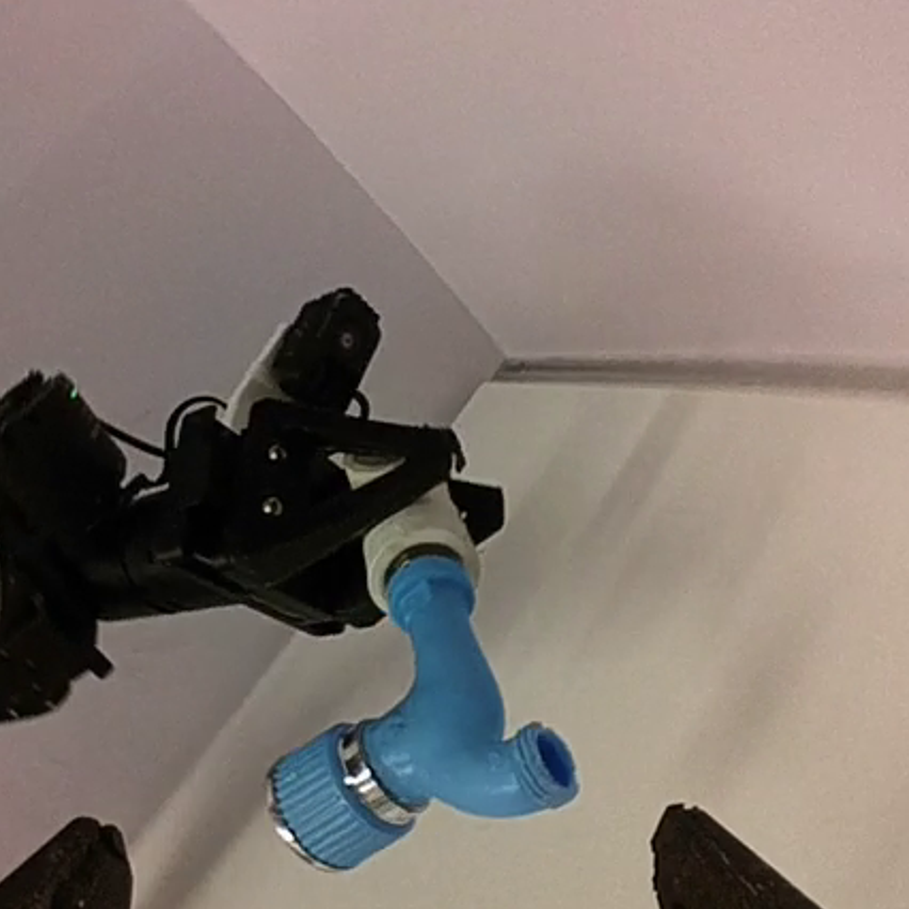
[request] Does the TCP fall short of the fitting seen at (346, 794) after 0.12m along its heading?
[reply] No
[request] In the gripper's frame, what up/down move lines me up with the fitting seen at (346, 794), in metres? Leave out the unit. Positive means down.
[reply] 0.058
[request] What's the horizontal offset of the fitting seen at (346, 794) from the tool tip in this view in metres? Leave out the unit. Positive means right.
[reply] -0.012
